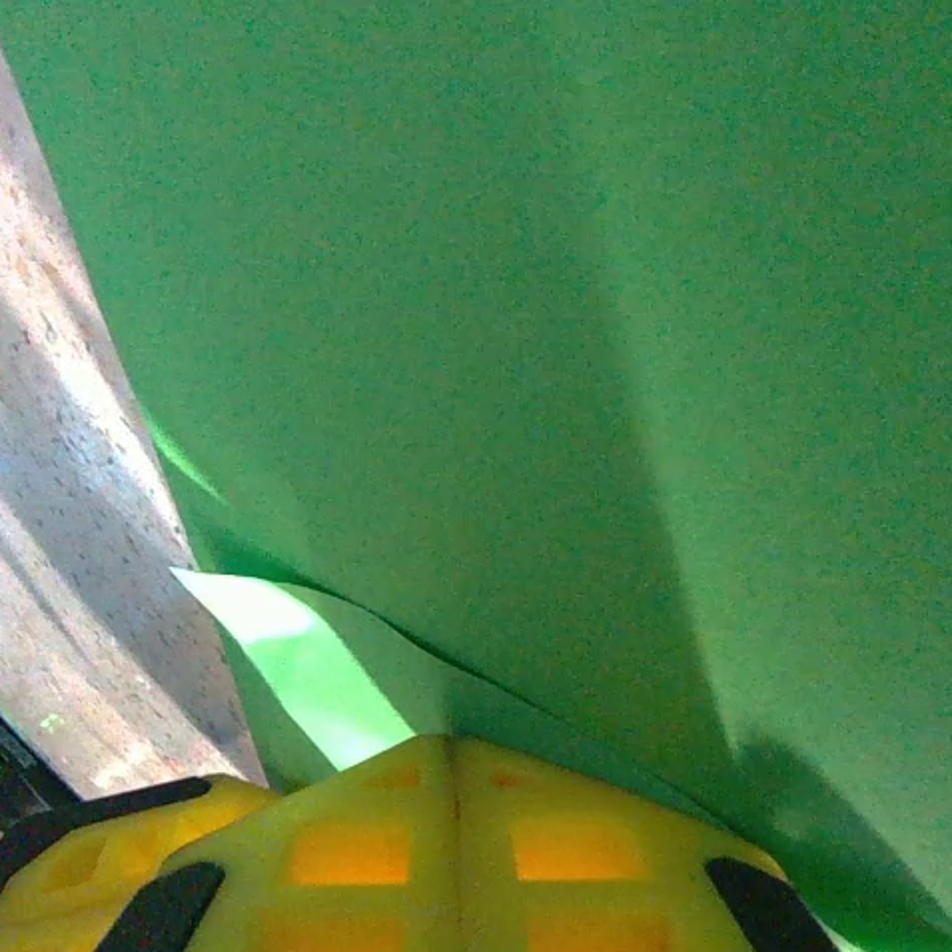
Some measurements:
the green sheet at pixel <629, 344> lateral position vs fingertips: 1.0 centimetres right
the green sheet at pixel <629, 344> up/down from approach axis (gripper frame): 5.8 centimetres up
